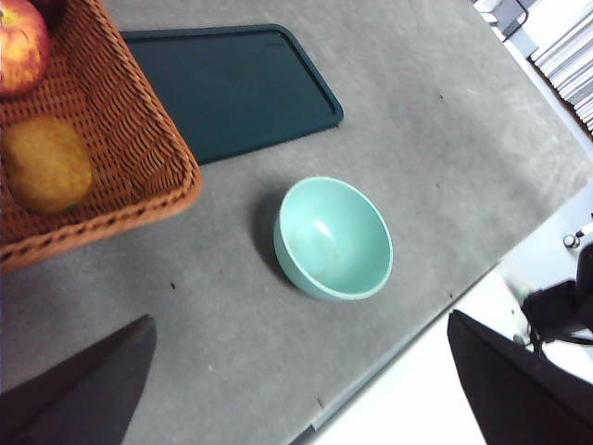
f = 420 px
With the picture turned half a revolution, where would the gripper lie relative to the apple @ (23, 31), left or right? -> Left.
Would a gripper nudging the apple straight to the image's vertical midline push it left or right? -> Right.
